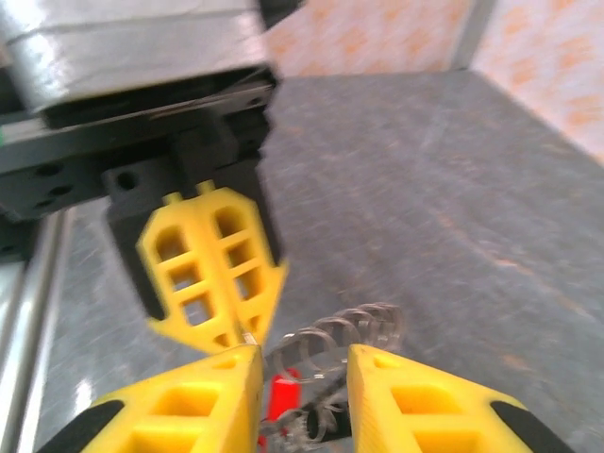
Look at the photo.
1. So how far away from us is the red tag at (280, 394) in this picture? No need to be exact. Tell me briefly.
The camera is 0.27 m from the red tag at (280, 394).
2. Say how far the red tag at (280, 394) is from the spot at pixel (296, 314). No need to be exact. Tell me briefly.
Just about 0.07 m.
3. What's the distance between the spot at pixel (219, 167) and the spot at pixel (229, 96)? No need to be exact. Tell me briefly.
About 0.03 m, straight-line.
